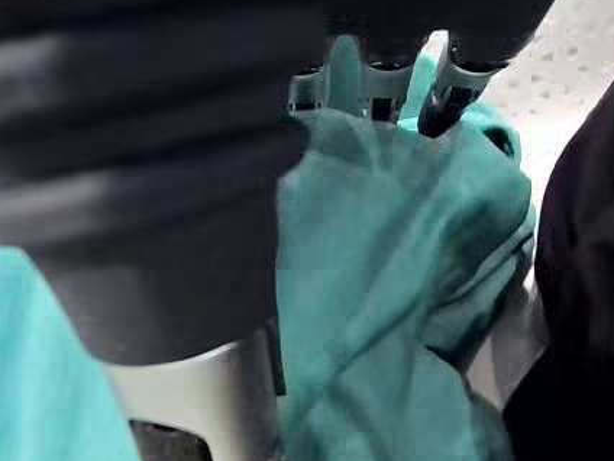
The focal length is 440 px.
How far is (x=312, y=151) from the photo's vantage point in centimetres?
13.5

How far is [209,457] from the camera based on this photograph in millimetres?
62

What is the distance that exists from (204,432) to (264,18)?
5.4cm

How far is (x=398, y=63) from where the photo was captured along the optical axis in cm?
13.3

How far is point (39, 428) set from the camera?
96 millimetres

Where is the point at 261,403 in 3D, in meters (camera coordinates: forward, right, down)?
(0.063, -0.007, 0.026)

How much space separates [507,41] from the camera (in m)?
0.098

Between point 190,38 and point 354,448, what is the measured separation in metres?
0.093

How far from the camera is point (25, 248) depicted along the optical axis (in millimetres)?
52

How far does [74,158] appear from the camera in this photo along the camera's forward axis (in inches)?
1.92

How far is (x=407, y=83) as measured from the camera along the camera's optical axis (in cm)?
14.6

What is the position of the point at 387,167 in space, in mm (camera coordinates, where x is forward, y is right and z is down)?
(139, 26, -20)

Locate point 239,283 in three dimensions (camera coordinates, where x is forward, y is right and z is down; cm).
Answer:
(5.9, -0.9, 0.7)

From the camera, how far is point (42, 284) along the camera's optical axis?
11.3cm

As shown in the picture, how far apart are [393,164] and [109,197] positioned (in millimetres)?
105

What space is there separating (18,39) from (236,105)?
0.022 m
